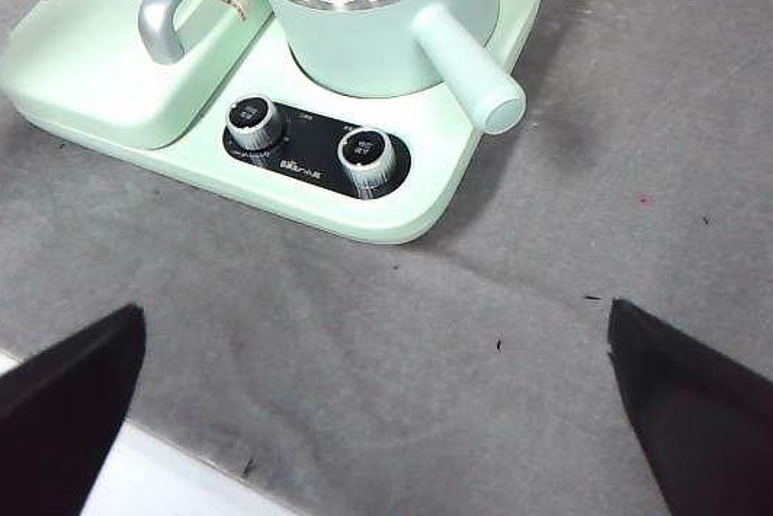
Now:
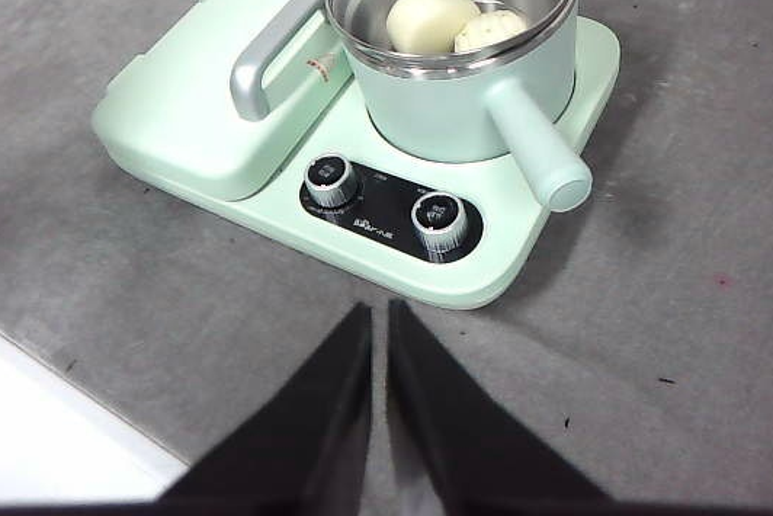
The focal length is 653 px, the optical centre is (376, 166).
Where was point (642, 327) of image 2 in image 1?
[569, 249]
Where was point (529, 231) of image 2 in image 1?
[457, 162]
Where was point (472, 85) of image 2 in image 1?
[398, 12]
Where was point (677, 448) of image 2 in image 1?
[604, 360]
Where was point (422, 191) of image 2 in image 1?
[348, 128]
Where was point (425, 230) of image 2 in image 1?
[352, 167]
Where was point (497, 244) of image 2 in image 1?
[426, 176]
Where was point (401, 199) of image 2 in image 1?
[328, 138]
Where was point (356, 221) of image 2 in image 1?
[282, 163]
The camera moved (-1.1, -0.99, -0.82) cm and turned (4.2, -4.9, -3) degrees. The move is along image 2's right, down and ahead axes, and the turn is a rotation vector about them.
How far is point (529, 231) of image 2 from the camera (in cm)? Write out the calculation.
Match in image 1: (457, 162)
Lens distortion: small
Corrected for the turn = (457, 162) rotated by (-4.2, 4.9, 3) degrees = (514, 216)
Parallax in x = 514 - 529 = -15 px
Pixels from centre = 514 - 376 = 138 px
Depth = (focal length * move right - pixels from centre * move ahead) / parallax = (653 * (-1.1) - 138 * (-0.82)) / (-15) = (-718.3 - (-113.16)) / (-15) = -605.14 / (-15) = 40.3 cm
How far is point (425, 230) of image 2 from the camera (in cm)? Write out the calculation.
Match in image 1: (352, 167)
Lens distortion: small
Corrected for the turn = (352, 167) rotated by (-4.2, 4.9, 3) degrees = (407, 215)
Parallax in x = 407 - 425 = -18 px
Pixels from centre = 407 - 376 = 31 px
Depth = (focal length * move right - pixels from centre * move ahead) / parallax = (653 * (-1.1) - 31 * (-0.82)) / (-18) = (-718.3 - (-25.42)) / (-18) = -692.88 / (-18) = 38.5 cm
